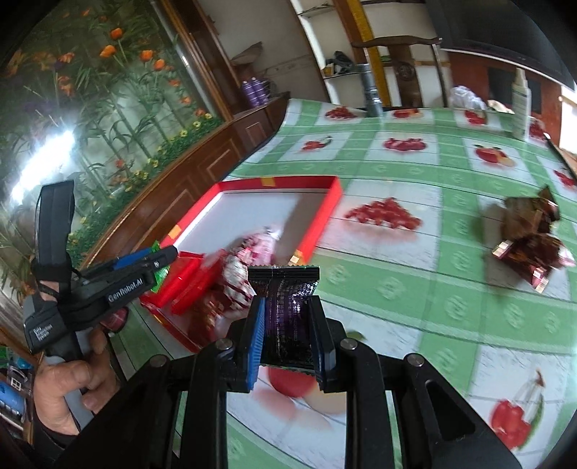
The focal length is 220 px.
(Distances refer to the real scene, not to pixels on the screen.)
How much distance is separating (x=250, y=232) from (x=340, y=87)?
1.45 metres

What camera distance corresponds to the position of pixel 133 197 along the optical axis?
0.88 m

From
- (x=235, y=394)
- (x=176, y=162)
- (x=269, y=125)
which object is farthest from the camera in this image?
(x=269, y=125)

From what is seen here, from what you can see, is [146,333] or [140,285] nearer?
[140,285]

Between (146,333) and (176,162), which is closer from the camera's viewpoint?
(146,333)

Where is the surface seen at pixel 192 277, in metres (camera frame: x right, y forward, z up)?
(-0.119, 0.265, -0.042)

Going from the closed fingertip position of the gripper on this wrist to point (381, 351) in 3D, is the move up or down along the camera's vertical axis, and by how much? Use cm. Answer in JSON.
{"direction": "down", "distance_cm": 5.0}

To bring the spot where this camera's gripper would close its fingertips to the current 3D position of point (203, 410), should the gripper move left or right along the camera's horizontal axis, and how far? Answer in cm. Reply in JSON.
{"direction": "left", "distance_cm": 2.4}

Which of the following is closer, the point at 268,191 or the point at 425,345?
the point at 425,345

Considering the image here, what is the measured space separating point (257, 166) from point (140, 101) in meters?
0.99

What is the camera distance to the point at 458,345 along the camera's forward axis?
12.6 centimetres

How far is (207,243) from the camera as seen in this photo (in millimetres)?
331

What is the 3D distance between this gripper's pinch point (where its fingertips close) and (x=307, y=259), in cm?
11.2

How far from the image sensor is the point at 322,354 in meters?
0.07

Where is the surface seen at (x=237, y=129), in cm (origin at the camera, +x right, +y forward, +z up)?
(-31.9, 132.2, 76.8)

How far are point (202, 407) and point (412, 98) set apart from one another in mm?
1215

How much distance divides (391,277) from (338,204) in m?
0.13

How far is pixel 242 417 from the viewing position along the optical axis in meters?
0.15

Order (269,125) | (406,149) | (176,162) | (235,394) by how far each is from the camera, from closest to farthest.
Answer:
(235,394), (406,149), (176,162), (269,125)

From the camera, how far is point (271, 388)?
6.44 inches

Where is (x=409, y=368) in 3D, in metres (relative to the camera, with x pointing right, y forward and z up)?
(0.043, 0.060, -0.043)

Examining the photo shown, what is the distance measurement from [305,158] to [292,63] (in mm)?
1451

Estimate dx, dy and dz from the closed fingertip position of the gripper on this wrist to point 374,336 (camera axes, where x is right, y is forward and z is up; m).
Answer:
(0.073, 0.035, -0.040)

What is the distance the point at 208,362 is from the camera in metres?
0.07

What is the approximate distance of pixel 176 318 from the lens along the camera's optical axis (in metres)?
0.24

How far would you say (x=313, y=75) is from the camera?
128.0 centimetres

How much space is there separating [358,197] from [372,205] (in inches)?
1.05
